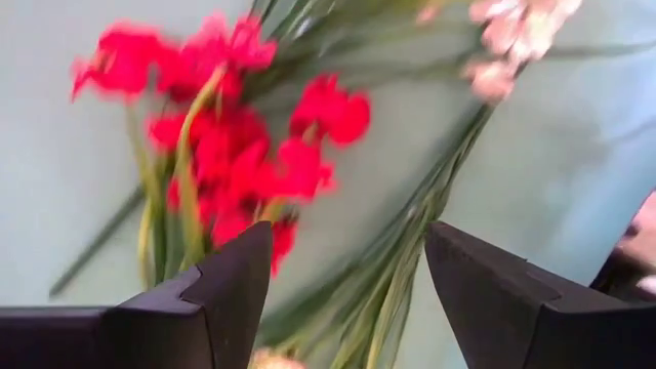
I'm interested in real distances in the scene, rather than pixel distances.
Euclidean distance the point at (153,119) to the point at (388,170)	12 centimetres.
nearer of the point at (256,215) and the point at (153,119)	The point at (256,215).
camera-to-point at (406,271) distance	19 centimetres.
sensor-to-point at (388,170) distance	18 centimetres.
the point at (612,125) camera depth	18 centimetres.
